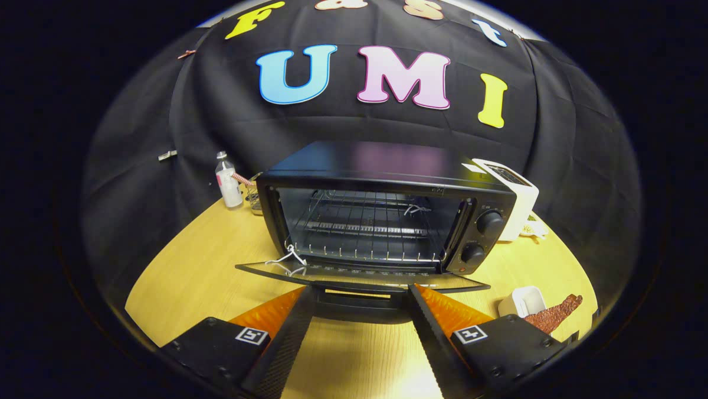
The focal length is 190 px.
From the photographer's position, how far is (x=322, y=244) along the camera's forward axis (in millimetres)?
326

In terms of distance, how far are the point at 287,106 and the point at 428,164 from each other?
625 millimetres

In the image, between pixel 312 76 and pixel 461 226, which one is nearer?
pixel 461 226

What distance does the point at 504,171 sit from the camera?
361 mm

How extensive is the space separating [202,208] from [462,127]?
123.1 cm

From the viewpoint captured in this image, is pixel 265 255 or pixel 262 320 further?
pixel 265 255

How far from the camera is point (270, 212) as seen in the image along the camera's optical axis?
23.9cm

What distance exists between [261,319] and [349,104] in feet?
2.397

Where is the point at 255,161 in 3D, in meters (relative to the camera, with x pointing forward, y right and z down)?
(0.718, -0.410, -0.185)

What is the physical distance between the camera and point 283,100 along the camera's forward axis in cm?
61.0

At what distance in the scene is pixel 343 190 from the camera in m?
0.200

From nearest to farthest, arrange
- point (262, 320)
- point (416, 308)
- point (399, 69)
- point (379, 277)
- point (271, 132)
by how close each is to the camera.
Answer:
point (262, 320) → point (416, 308) → point (379, 277) → point (399, 69) → point (271, 132)

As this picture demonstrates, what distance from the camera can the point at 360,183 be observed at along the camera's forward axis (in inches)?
7.64

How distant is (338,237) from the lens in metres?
0.344

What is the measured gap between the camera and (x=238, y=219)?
1.459ft

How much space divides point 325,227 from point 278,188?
6.57 inches

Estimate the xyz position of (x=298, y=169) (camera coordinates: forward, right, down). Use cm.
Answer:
(21.9, -6.6, -4.0)
